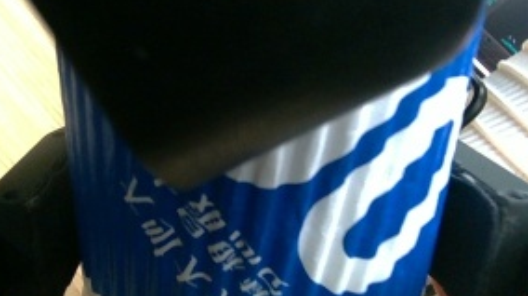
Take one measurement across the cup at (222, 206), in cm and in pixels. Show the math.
Actual span ≈ 5.7 cm
Endpoints: (78, 217), (447, 189)
Span in the image = √((447 − 78)² + (217 − 189)²) = 370 px
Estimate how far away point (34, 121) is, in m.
0.172
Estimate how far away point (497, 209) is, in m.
0.063
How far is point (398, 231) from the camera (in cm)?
5.5
